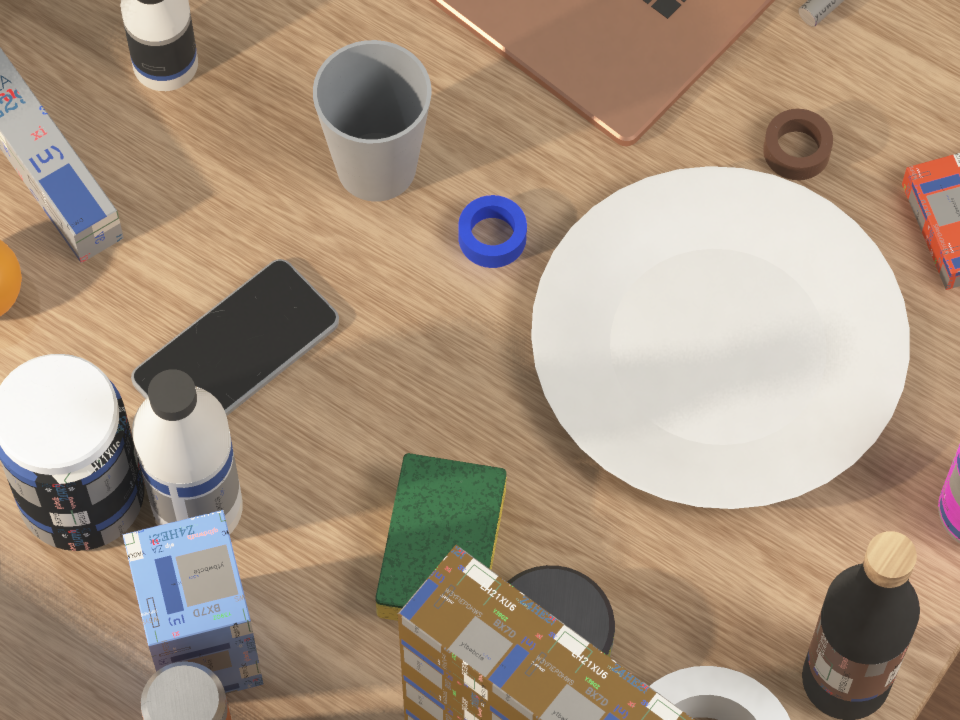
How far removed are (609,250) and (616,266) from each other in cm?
1.2

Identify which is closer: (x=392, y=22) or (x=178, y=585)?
(x=178, y=585)

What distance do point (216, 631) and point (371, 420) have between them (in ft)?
0.826

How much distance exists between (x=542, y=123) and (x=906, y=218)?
10.78 inches

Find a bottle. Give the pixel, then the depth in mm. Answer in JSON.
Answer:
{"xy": [186, 452], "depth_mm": 1863}

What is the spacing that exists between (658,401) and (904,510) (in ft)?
0.611

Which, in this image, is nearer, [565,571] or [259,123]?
[565,571]

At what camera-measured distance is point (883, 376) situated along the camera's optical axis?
2.031 m

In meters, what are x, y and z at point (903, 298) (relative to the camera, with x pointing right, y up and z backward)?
(0.298, 0.043, -2.050)

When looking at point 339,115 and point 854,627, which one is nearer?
point 854,627

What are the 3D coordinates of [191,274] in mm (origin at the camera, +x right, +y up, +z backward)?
(-206, 61, -2084)

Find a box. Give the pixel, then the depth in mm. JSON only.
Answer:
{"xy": [194, 598], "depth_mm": 1844}

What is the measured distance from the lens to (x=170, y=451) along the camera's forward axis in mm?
1862

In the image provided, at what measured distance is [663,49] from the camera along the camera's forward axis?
84.61 inches

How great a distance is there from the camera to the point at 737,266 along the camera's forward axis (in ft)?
6.835

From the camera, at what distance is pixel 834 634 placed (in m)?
1.828

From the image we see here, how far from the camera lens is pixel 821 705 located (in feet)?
6.363

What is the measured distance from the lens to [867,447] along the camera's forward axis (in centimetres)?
200.2

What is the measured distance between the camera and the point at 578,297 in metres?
2.062
